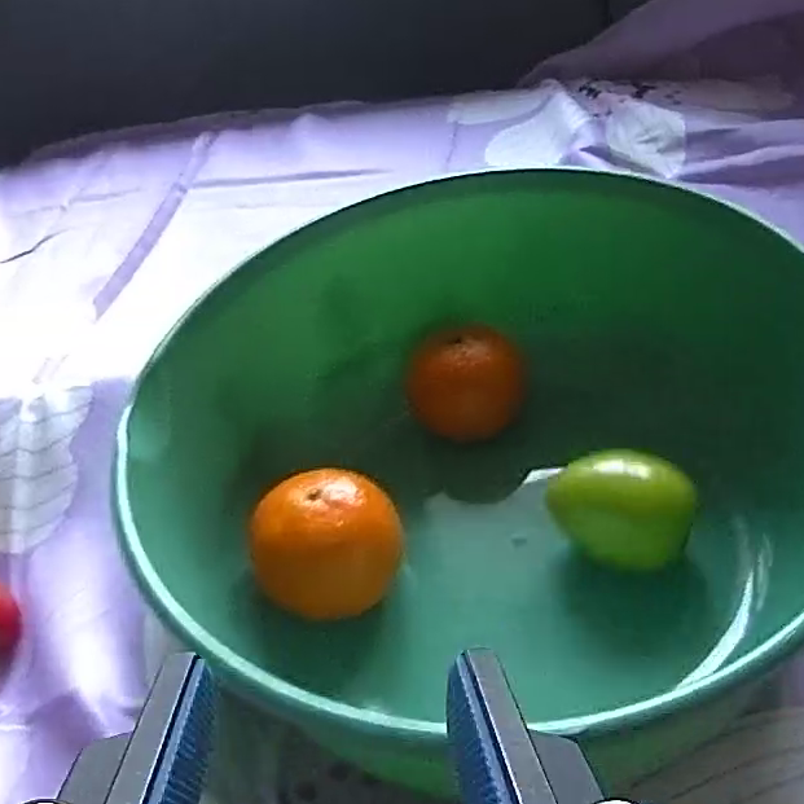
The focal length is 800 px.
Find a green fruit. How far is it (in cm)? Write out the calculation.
Pixel: (624, 504)
Opposite edges: (600, 564), (638, 451)
Size in the image = √((638 − 600)² + (564 − 451)²) = 119 px
Real size ≈ 3.4 cm
Distance from the camera = focal length × real size ÷ size in the image = 800 × 3.4 ÷ 119 = 22.9 cm
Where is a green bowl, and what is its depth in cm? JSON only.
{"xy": [675, 329], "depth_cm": 24.8}
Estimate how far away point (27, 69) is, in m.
0.591
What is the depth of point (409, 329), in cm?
29.2
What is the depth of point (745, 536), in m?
0.216
